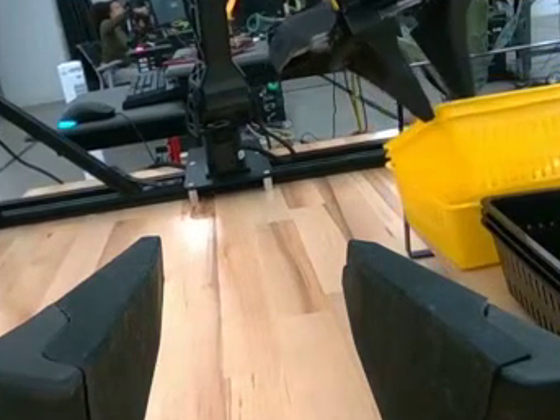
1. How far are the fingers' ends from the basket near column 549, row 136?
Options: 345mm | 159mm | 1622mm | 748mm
345mm
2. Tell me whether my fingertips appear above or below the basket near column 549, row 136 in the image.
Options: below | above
below
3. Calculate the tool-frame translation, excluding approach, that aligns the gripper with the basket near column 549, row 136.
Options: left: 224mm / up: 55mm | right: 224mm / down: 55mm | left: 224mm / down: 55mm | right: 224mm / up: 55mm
right: 224mm / down: 55mm
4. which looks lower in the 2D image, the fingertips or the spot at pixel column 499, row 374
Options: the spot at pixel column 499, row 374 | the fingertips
the spot at pixel column 499, row 374
